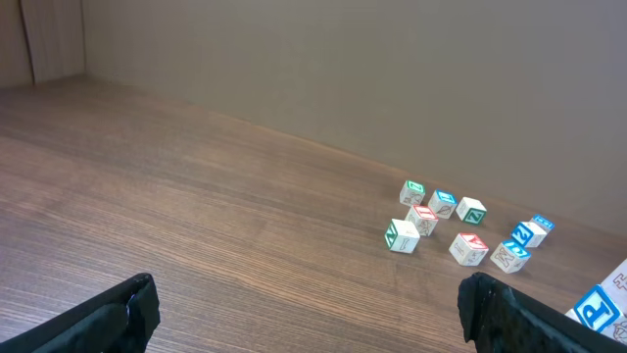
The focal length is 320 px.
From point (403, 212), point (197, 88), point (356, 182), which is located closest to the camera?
point (403, 212)

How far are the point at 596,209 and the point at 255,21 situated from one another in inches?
28.99

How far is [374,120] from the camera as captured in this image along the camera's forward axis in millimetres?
600

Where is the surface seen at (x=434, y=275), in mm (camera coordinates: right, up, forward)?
(143, -117, 380)

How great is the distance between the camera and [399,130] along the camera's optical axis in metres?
0.602

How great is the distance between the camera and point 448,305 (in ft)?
1.126

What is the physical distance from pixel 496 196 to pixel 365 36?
40.2 centimetres

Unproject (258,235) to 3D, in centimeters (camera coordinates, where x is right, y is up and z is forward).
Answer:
(-6.4, -6.6, 35.8)

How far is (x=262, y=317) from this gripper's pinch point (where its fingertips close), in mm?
202

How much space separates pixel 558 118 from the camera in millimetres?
549

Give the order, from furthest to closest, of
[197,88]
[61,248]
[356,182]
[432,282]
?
[197,88]
[356,182]
[432,282]
[61,248]

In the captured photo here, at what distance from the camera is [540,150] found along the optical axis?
22.80 inches

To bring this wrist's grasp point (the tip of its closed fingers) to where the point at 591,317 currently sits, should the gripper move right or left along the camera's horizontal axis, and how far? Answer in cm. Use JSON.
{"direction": "right", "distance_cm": 20.3}

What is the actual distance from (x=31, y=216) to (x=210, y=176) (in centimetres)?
18.9

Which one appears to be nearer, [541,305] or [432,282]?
[541,305]

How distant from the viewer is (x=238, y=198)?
16.06 inches

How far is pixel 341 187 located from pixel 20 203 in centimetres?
38.3

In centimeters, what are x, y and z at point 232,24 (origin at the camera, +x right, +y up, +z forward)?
(-14.6, 27.2, 56.1)

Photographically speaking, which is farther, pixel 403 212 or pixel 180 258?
pixel 403 212

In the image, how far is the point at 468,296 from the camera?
0.309 feet

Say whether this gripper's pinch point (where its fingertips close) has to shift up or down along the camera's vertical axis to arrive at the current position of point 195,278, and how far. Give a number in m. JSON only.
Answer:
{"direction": "down", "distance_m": 0.058}

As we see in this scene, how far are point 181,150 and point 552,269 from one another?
0.574 metres

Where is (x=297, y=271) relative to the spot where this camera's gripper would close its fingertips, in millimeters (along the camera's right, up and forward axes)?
(-17, -63, 233)

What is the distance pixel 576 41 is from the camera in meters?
0.495

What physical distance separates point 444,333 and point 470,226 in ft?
0.801

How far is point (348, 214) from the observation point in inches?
17.47
